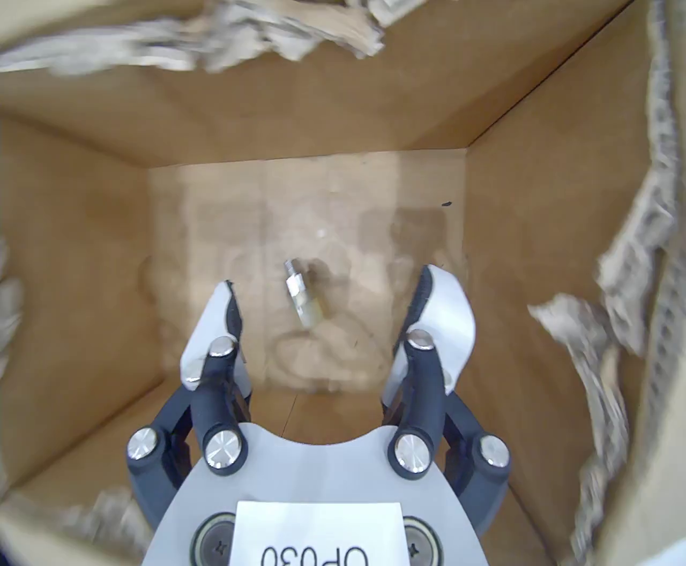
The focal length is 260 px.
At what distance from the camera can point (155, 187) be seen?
52.5cm

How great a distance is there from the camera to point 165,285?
1.779ft

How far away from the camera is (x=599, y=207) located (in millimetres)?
207

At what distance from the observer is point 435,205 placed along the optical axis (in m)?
0.471

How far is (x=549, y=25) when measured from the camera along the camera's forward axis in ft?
0.614
